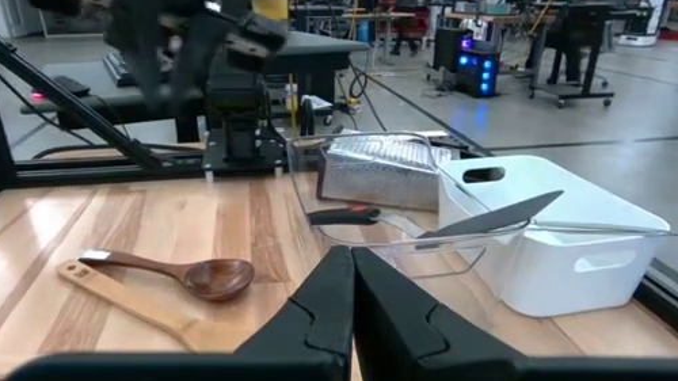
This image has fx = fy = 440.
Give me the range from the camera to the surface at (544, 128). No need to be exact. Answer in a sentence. The range from the camera to the surface at (544, 128) is 3.9 meters.
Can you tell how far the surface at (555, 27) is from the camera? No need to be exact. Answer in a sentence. The z-distance from the camera to the surface at (555, 27) is 4.4 meters.
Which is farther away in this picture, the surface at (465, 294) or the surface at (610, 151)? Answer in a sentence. From the camera's viewpoint, the farther of the surface at (465, 294) and the surface at (610, 151) is the surface at (610, 151).
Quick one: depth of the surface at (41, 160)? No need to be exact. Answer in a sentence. Seen from the camera, the surface at (41, 160) lies at a depth of 0.7 meters.
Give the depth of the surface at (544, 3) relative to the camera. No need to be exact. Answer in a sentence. The distance between the camera and the surface at (544, 3) comes out to 4.2 meters.
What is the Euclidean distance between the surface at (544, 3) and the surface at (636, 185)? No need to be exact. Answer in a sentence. The actual distance between the surface at (544, 3) and the surface at (636, 185) is close to 2.2 meters.
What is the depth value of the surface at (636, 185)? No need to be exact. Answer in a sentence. The camera sees the surface at (636, 185) at a depth of 2.9 meters.
